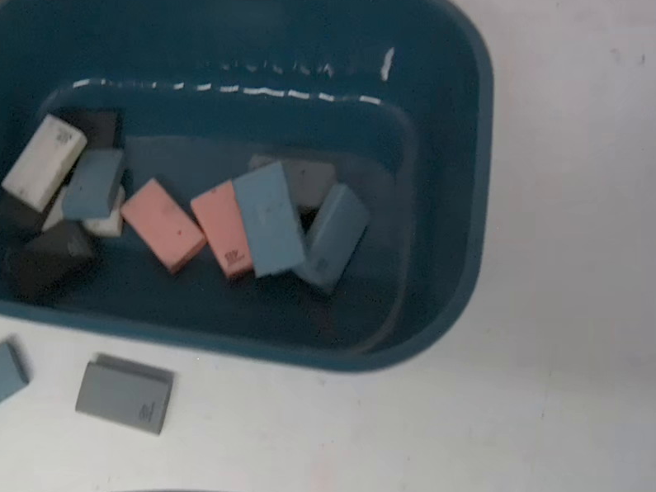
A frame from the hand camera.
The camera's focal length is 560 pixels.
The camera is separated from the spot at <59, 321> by 0.208 metres.
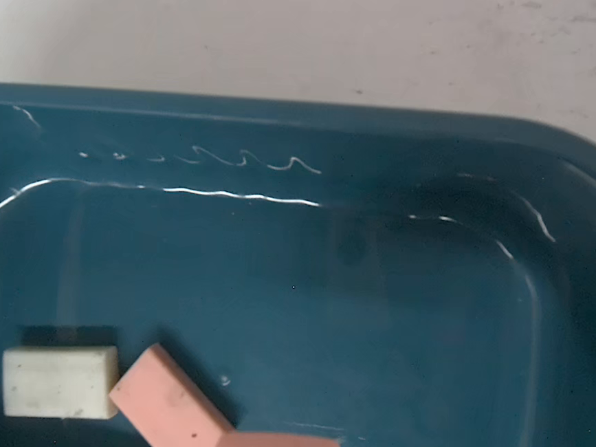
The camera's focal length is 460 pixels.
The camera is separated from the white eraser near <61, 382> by 0.169 metres.
